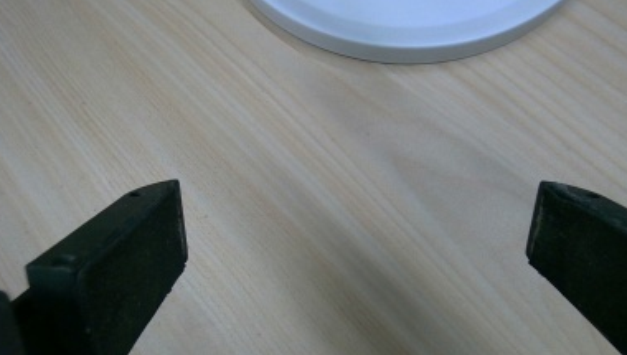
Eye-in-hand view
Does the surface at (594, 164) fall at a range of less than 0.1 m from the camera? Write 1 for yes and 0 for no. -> 0
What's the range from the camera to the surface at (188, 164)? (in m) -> 0.168 m.
